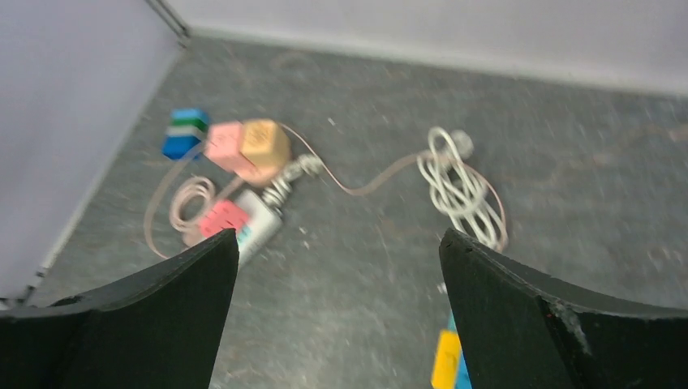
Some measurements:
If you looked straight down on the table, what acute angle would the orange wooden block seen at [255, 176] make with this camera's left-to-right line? About 0 degrees
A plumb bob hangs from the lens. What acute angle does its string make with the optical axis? About 27 degrees
